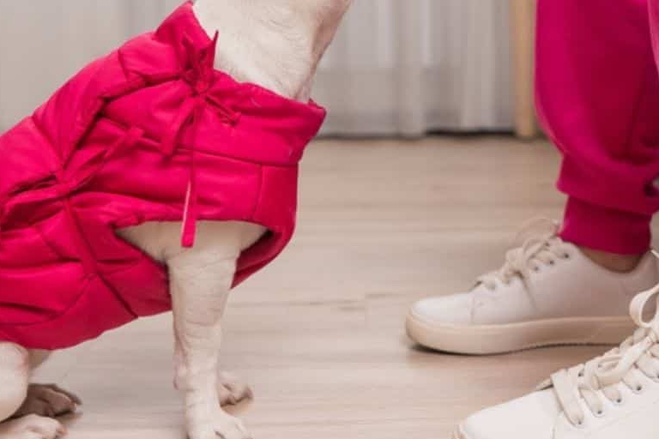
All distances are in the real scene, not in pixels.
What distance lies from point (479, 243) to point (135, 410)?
0.85 meters

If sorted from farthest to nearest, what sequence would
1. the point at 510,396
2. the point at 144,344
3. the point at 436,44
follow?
the point at 436,44 → the point at 144,344 → the point at 510,396

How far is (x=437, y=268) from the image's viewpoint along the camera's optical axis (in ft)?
5.59

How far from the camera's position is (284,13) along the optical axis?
1.06 metres

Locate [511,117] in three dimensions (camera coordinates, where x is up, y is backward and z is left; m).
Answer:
(0.29, -3.15, -0.52)

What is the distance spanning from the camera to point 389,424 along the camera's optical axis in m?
1.09

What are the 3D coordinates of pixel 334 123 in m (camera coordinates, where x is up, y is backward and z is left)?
(0.27, -3.12, -0.01)

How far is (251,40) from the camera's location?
105 cm

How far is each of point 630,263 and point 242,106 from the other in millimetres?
564

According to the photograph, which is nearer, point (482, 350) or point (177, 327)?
point (177, 327)

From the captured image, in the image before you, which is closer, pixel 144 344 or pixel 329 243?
pixel 144 344

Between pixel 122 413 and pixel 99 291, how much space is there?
19 cm

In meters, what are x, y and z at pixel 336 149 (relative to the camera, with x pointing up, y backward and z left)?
(0.19, -2.95, -0.02)

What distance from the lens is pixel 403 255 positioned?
1790mm

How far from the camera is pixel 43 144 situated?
1015 millimetres

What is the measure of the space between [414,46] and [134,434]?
2088mm

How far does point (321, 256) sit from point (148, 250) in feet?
2.61

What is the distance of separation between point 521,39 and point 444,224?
118 centimetres

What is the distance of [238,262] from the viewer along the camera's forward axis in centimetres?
108

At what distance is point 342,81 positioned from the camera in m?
3.08

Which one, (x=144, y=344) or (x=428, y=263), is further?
(x=428, y=263)

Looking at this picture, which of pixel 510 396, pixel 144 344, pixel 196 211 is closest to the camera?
pixel 196 211

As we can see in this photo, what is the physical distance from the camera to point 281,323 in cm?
145
